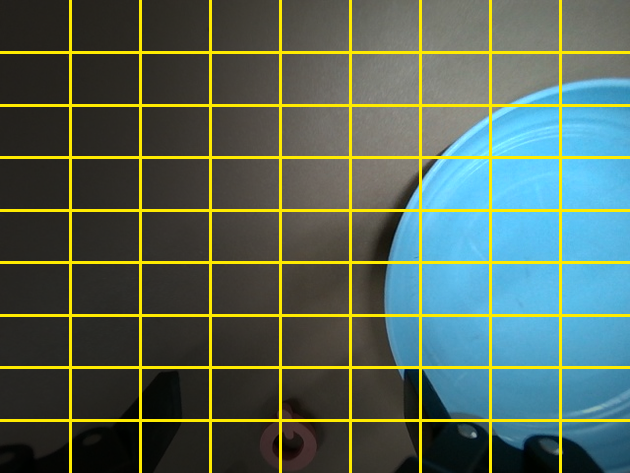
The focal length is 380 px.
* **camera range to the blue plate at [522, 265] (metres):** 0.204
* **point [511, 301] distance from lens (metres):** 0.206
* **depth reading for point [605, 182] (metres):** 0.197
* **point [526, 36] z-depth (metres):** 0.193
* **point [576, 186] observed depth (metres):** 0.198
